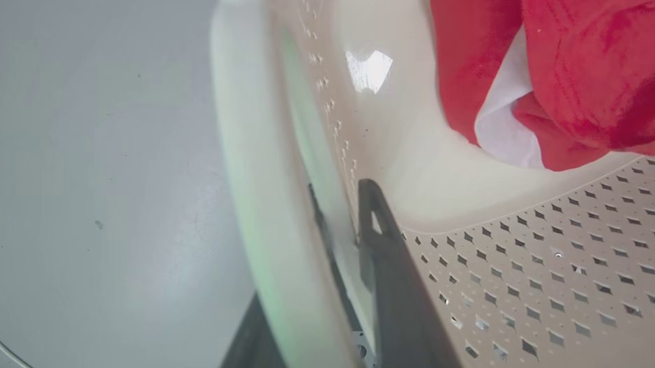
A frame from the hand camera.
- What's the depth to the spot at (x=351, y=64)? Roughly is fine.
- Depth: 25 centimetres.
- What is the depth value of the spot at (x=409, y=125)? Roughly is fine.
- I'd estimate 26 centimetres.
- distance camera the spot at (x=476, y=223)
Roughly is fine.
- Roughly 29 centimetres.
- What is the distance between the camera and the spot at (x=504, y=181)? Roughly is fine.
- Around 28 centimetres.
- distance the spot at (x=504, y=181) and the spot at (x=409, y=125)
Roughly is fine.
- About 10 centimetres, straight-line.
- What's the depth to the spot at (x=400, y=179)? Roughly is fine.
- 28 centimetres from the camera.
